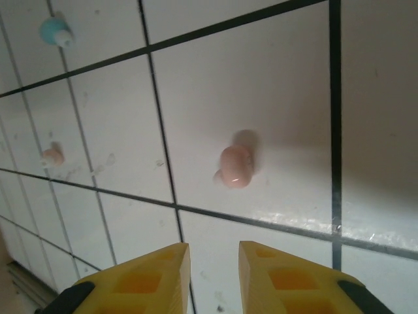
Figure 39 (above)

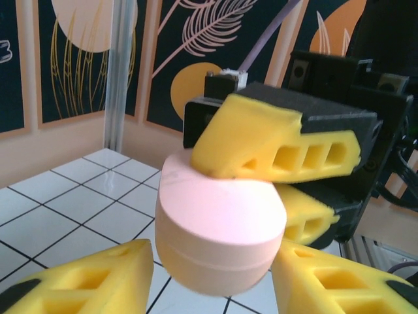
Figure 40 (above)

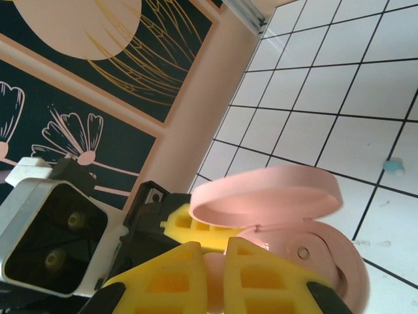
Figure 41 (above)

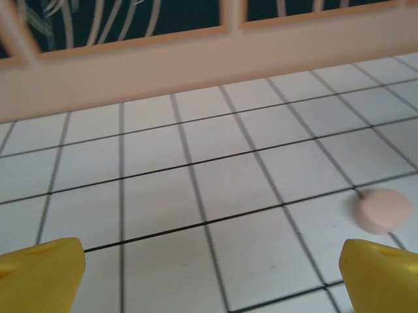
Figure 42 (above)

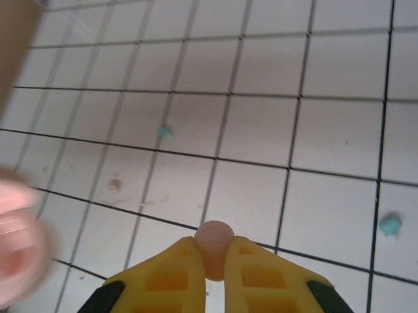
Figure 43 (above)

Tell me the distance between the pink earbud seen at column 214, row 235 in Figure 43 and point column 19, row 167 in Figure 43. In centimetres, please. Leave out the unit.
55.4

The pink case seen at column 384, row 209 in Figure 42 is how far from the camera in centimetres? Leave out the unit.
28.3

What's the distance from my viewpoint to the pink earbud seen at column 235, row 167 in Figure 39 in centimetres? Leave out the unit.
12.8

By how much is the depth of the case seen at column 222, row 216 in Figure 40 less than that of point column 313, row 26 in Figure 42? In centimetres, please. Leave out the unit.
42.9

